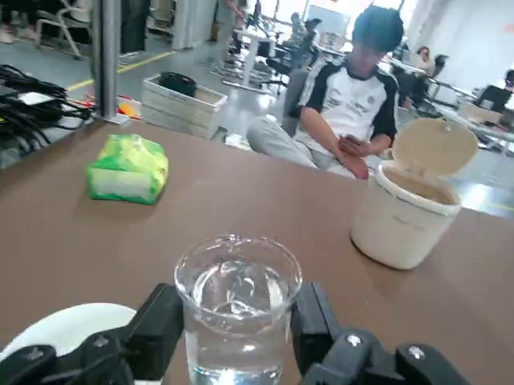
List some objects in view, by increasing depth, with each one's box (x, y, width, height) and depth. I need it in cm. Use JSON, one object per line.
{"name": "white plate", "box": [0, 303, 136, 58], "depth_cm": 26.1}
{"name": "white storage bin", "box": [351, 119, 127, 151], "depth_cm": 44.8}
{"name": "white plastic bucket", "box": [351, 161, 110, 109], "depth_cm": 46.6}
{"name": "green tissue pack", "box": [87, 134, 82, 71], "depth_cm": 46.9}
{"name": "black cable bundle", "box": [0, 65, 93, 90], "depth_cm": 55.6}
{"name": "metal pole", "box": [92, 0, 33, 123], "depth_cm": 60.6}
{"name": "white storage bin", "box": [141, 75, 86, 64], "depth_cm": 171.4}
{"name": "office chair", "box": [35, 0, 57, 60], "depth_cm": 386.3}

